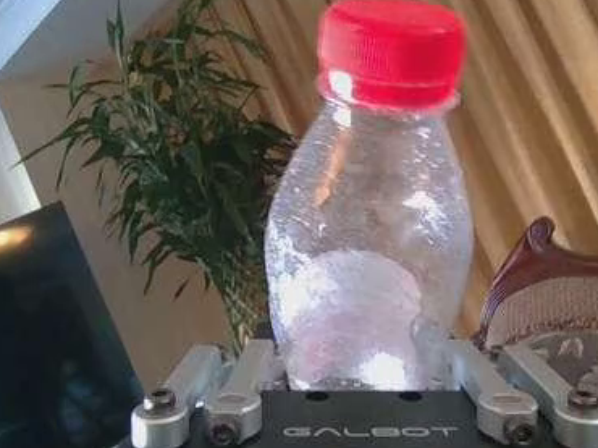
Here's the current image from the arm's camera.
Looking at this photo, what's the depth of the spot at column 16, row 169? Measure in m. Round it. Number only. 2.7
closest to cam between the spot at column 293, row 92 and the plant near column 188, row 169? plant near column 188, row 169
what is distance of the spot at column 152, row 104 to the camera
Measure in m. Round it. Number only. 2.1
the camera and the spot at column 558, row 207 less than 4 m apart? Yes
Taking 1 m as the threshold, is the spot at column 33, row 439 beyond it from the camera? Yes
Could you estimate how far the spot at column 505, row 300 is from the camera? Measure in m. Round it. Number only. 1.8
